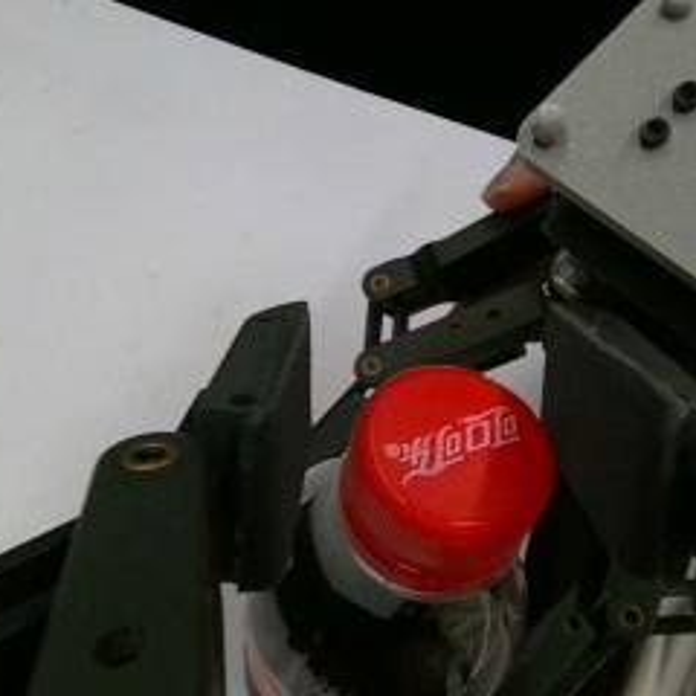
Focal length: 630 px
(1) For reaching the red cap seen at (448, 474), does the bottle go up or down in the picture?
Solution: Up.
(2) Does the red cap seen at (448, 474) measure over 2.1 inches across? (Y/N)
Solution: N.
